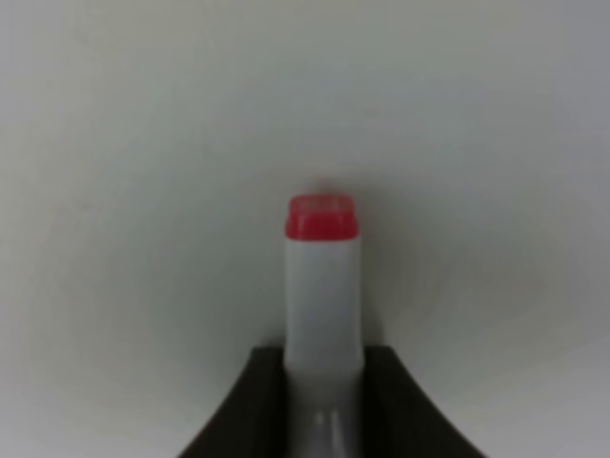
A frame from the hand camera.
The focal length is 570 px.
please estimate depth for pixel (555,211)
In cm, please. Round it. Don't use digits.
Thirteen centimetres
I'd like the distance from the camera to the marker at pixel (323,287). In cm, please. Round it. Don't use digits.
Eleven centimetres
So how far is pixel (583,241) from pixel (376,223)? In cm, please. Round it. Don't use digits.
Five centimetres
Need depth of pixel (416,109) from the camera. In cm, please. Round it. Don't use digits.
Twelve centimetres
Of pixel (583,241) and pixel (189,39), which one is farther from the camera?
Pixel (583,241)
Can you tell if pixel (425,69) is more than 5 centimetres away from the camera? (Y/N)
Y
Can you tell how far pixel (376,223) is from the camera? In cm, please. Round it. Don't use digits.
Thirteen centimetres
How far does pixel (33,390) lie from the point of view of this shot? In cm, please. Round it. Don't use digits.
Thirteen centimetres
